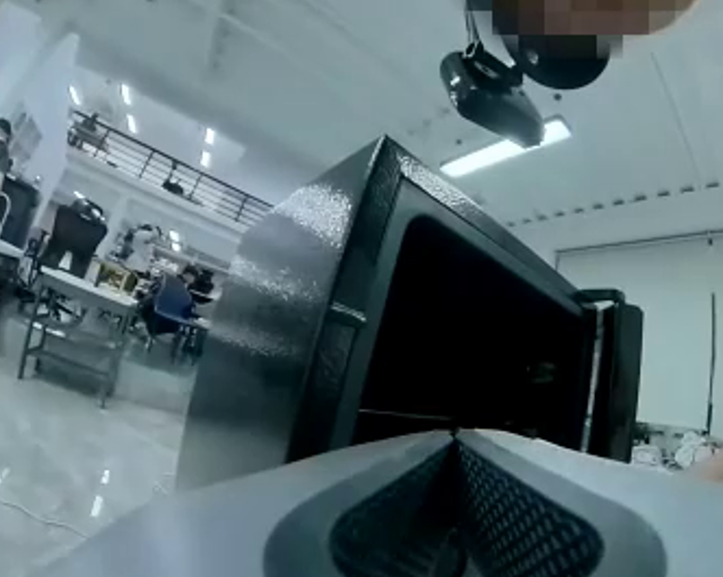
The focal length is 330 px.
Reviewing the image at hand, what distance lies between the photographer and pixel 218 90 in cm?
263.4

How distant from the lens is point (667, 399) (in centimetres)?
213.6

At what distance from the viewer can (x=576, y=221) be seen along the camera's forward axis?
119.79 inches

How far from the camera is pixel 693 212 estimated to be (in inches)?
77.44

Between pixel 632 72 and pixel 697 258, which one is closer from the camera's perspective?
pixel 632 72

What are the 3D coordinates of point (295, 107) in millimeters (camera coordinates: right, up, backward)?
(-671, 1622, -2831)

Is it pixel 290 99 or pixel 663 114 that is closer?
pixel 663 114

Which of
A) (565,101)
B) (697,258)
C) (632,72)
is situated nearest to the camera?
(632,72)

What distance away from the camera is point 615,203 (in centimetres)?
260.4

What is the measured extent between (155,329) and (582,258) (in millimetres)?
4487

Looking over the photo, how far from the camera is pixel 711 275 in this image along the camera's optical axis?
1.911 metres

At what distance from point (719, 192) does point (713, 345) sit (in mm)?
1451

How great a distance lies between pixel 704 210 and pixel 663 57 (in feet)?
5.695

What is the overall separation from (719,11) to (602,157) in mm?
1512

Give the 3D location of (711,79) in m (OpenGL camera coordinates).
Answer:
(2.018, 1.289, -1.015)

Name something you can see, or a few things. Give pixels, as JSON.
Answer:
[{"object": "mini fridge", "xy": [412, 338]}]

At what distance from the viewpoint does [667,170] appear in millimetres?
1887

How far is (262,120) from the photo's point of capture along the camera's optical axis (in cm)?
289.7
